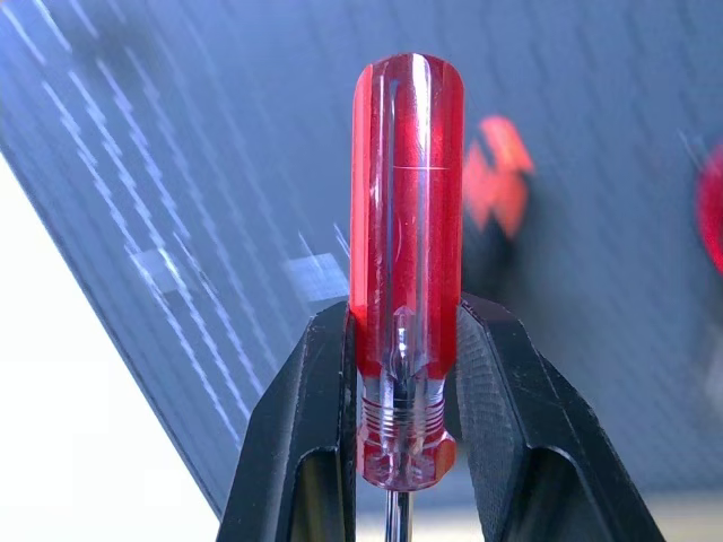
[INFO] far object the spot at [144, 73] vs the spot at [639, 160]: the spot at [144, 73]
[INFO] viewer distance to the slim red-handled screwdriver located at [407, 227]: 3 in
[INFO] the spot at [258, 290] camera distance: 14 in
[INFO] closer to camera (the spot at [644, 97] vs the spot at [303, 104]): the spot at [644, 97]
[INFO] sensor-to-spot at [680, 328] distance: 12 in
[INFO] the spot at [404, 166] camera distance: 3 in
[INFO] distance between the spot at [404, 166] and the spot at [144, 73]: 12 in
